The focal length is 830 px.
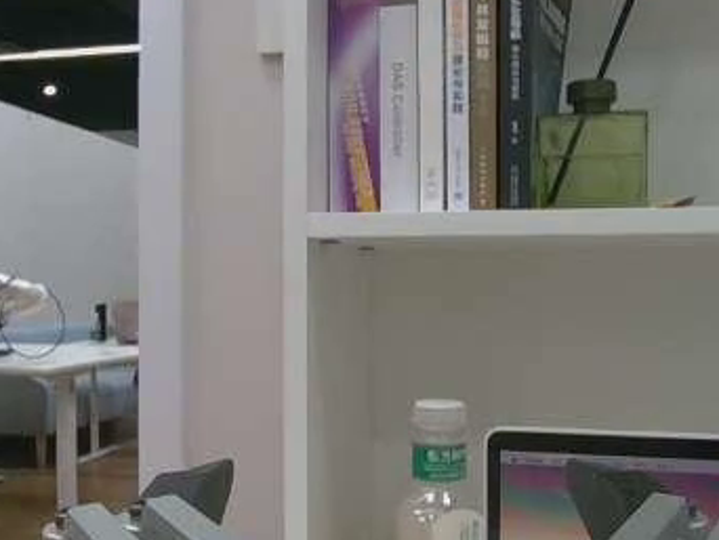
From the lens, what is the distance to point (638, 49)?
2.596 ft

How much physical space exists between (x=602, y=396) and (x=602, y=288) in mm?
103

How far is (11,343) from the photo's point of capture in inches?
127.96

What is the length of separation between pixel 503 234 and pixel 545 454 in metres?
0.177

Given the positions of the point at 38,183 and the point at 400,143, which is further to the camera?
the point at 38,183

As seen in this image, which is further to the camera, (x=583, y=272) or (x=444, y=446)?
(x=583, y=272)

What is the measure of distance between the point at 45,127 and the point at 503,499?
5.391 metres

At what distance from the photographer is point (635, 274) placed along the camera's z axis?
31.00 inches

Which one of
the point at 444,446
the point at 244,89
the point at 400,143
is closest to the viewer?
the point at 444,446

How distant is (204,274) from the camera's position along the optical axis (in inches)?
35.04

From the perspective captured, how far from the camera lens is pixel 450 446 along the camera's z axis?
1.996ft

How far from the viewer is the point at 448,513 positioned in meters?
0.596

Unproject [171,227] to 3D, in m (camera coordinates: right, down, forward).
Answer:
(-0.202, -0.045, 0.892)

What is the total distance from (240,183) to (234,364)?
193 mm

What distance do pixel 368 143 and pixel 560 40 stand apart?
243 mm

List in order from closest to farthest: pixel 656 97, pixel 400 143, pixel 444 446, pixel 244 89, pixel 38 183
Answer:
pixel 444 446, pixel 400 143, pixel 656 97, pixel 244 89, pixel 38 183

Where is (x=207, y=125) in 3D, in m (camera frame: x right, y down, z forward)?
(-0.164, -0.155, 0.892)

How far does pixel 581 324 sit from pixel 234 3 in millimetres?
493

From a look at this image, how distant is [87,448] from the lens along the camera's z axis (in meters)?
4.743

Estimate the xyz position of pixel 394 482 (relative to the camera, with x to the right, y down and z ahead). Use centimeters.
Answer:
(3.5, 21.5, 83.3)

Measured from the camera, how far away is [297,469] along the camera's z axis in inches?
23.92

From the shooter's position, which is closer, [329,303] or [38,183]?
[329,303]

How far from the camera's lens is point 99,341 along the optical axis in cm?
455.9
